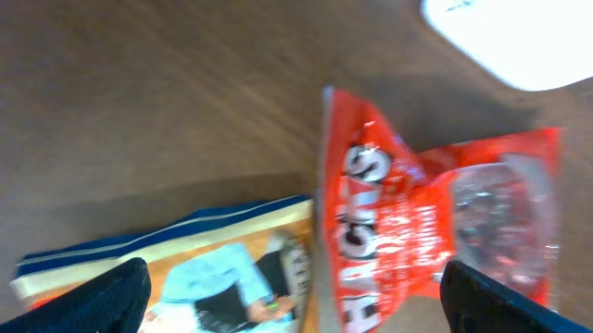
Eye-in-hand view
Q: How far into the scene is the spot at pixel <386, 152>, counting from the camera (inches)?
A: 5.7 inches
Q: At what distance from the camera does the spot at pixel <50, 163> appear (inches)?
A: 6.1 inches
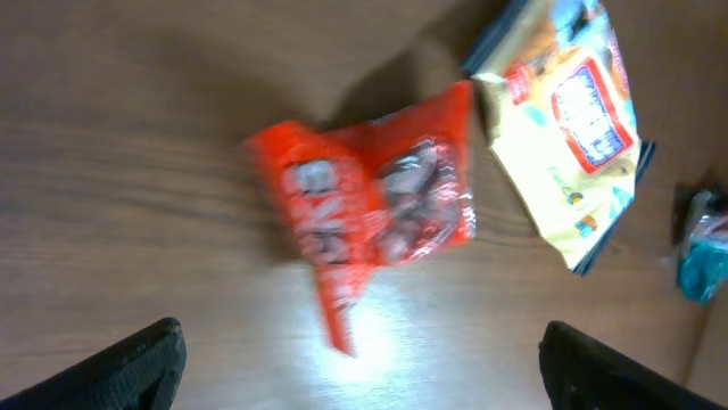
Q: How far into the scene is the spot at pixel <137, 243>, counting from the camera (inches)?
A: 6.9 inches
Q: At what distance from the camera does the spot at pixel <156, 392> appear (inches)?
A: 3.3 inches
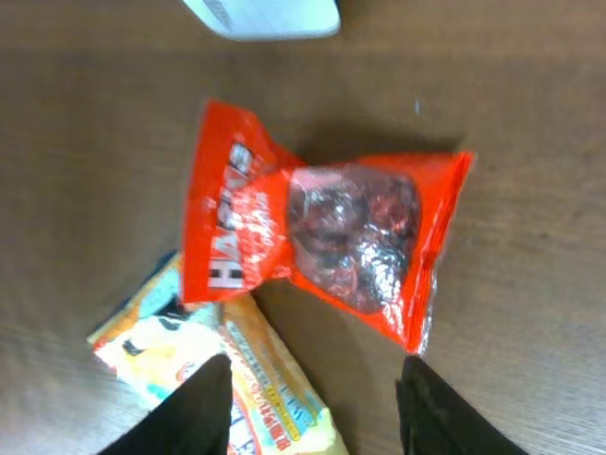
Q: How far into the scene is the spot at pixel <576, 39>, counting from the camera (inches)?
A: 8.2 inches
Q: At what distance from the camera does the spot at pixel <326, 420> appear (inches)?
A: 10.0 inches
